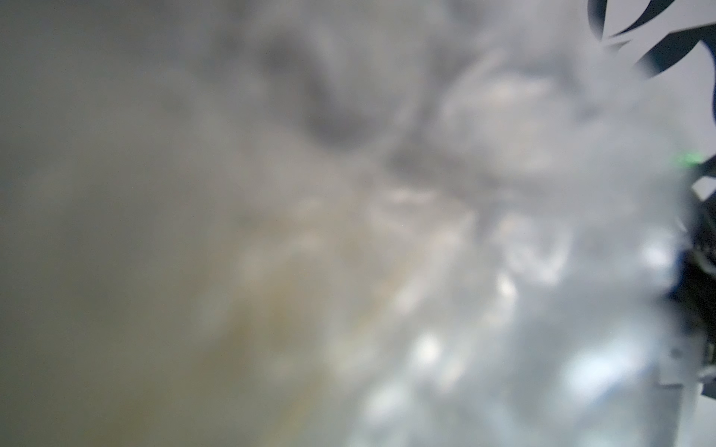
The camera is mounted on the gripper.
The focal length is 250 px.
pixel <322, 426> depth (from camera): 0.062 m
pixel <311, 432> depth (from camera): 0.058 m
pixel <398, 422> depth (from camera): 0.078 m
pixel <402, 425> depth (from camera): 0.078 m
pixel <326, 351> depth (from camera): 0.081 m
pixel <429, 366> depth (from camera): 0.122 m
